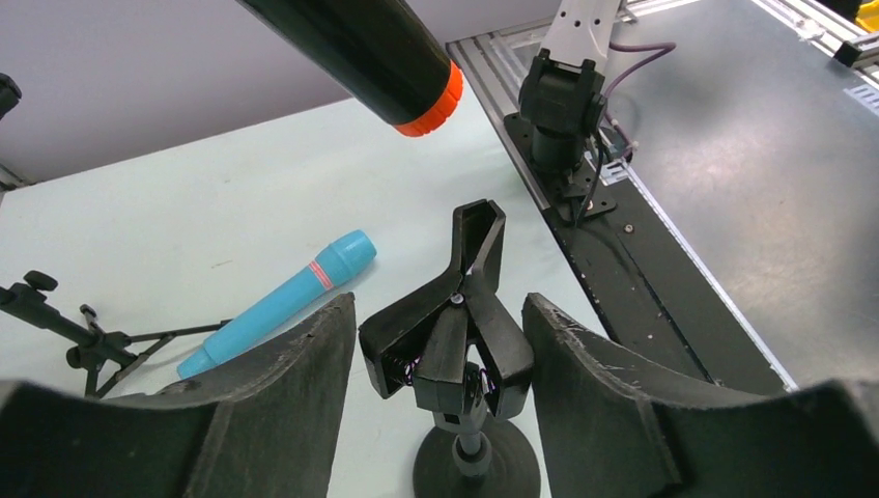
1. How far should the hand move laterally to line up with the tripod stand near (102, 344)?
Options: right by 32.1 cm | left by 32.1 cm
left by 32.1 cm
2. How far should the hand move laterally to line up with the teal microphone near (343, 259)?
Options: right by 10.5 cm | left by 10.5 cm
left by 10.5 cm
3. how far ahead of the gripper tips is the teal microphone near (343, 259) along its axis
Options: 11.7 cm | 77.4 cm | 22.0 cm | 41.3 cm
22.0 cm
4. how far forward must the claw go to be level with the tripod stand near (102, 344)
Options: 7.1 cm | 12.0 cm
12.0 cm
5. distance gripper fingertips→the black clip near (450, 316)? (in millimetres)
13 mm
